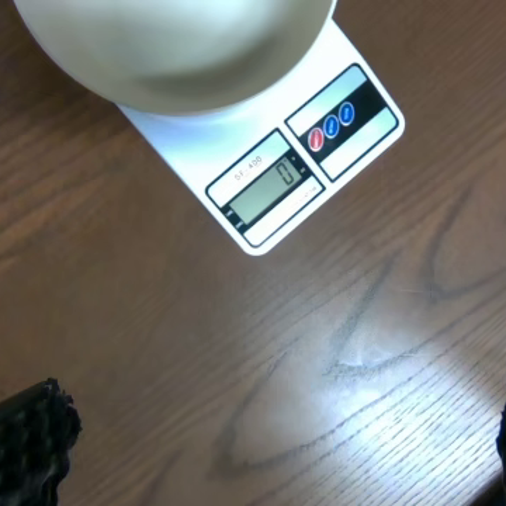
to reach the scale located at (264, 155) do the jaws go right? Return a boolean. false
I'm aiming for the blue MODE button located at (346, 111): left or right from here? right
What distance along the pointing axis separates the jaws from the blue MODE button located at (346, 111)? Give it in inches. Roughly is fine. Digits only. 10
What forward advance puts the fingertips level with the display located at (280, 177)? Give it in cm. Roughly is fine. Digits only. 24
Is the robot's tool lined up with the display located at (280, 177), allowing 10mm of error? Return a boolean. false
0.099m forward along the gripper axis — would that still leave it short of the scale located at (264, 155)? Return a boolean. true
